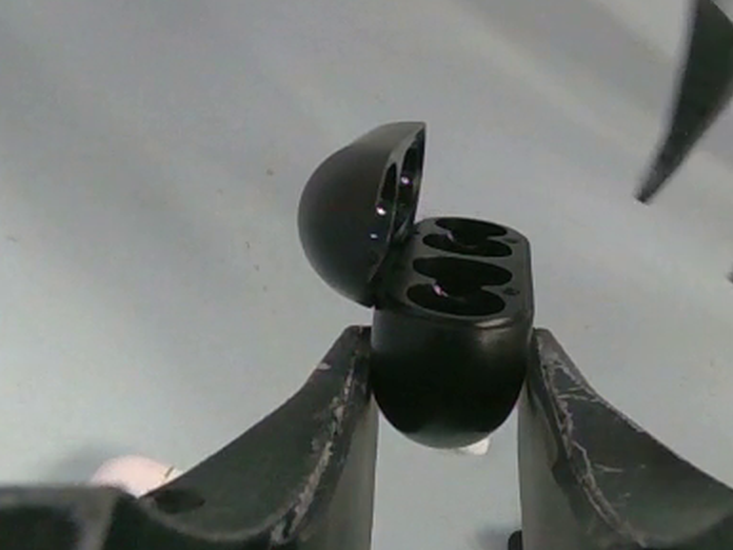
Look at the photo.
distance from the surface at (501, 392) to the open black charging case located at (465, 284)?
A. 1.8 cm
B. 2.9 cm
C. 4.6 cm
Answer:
A.
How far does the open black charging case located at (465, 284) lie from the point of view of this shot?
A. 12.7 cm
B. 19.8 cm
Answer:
A.
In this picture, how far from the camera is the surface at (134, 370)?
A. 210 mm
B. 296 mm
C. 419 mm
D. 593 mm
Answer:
C.
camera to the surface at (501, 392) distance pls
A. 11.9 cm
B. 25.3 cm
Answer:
A.
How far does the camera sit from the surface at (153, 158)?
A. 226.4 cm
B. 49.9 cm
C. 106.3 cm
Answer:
B.
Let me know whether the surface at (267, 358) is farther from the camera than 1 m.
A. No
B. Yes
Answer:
A.
